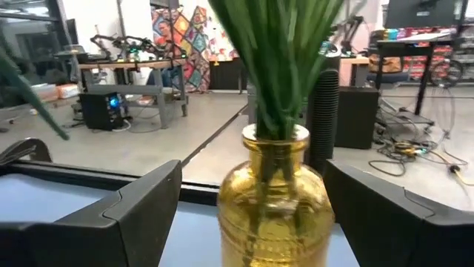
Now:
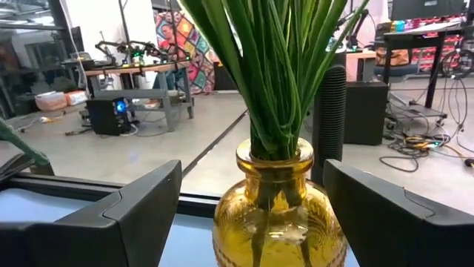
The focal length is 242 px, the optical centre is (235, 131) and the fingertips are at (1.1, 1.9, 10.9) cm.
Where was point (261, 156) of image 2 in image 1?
[263, 136]
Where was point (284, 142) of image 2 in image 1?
[284, 125]
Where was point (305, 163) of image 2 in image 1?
[301, 144]
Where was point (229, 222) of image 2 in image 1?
[233, 195]
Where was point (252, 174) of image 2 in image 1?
[254, 151]
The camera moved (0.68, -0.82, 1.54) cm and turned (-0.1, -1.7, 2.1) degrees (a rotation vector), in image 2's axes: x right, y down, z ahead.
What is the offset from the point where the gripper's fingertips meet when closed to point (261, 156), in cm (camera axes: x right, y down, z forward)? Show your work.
Match in image 1: (263, 136)
Lens distortion: small
Corrected for the turn = (263, 136) rotated by (0.1, 1.7, -2.1) degrees = (270, 134)
Shift in y = 134 - 156 = -22 px
Pixels from centre = 134 - 131 = 3 px
Depth = (focal length * move down - pixels from centre * move ahead) / shift = (242 * (-0.82) - 3 * 1.54) / (-22) = (-198.44 - 4.62) / (-22) = -203.06 / (-22) = 9.2 cm
Right of the camera = (x - centre x) * depth / focal length = (261 - 235) * 9.2 / 242 = 1.0 cm
Down from the camera = (y - centre y) * depth / focal length = (156 - 131) * 9.2 / 242 = 1.0 cm
From the fingertips = (right, down, depth) - fingertips = (1.0, 1.0, 9.2) - (1.1, 1.9, 10.9) = (-0.1, -0.9, -1.7) cm
Between the fingers? maybe
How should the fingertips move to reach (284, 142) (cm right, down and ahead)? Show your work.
Match in image 1: (284, 125)
Lens distortion: small
Corrected for the turn = (284, 125) rotated by (0.1, 1.7, -2.1) degrees = (291, 123)
Shift in y = 123 - 142 = -19 px
Pixels from centre = 123 - 131 = -8 px
Depth = (focal length * move down - pixels from centre * move ahead) / shift = (242 * (-0.82) - (-8) * 1.54) / (-19) = (-198.44 - (-12.32)) / (-19) = -186.12 / (-19) = 9.8 cm
Right of the camera = (x - centre x) * depth / focal length = (284 - 235) * 9.8 / 242 = 2.0 cm
Down from the camera = (y - centre y) * depth / focal length = (142 - 131) * 9.8 / 242 = 0.4 cm
From the fingertips = (right, down, depth) - fingertips = (2.0, 0.4, 9.8) - (1.1, 1.9, 10.9) = (0.9, -1.5, -1.1) cm
Between the fingers? maybe
